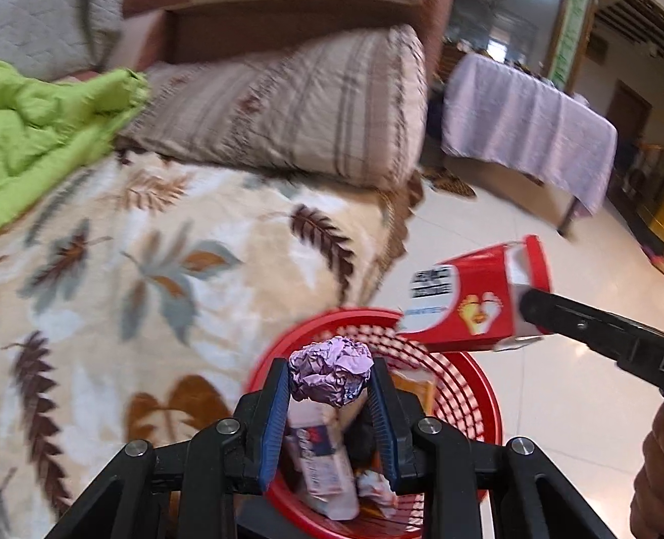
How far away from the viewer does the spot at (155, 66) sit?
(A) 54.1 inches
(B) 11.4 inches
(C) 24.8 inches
C
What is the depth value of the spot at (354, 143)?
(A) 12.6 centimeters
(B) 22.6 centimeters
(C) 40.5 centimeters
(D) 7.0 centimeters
C
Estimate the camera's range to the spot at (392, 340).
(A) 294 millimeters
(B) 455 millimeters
A
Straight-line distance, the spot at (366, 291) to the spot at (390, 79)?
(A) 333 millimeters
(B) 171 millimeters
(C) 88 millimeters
A
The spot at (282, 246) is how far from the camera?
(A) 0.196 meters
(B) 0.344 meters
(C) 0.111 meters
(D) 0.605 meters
B
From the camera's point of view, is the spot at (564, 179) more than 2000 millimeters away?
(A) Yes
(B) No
B
